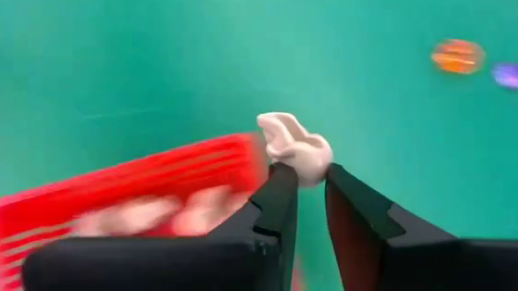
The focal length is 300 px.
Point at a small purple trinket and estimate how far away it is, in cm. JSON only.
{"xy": [512, 73], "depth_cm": 21.5}
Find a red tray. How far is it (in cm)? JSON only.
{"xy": [30, 217], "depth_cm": 16.2}
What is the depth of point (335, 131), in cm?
21.4
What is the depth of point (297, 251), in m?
0.20
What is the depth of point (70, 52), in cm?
23.2
